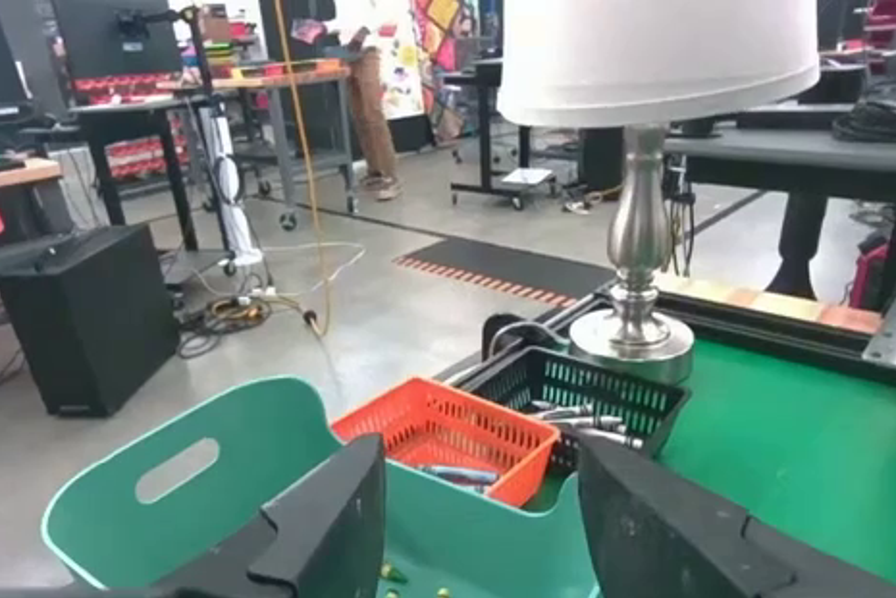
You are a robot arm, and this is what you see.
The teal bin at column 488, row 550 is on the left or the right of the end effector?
Right
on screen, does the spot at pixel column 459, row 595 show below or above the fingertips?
Below
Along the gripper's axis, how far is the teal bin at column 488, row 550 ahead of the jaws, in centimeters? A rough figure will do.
22 centimeters
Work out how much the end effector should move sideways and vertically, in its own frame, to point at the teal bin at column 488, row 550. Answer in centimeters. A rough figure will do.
3 centimeters to the right and 19 centimeters down
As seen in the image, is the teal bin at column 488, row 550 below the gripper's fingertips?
Yes
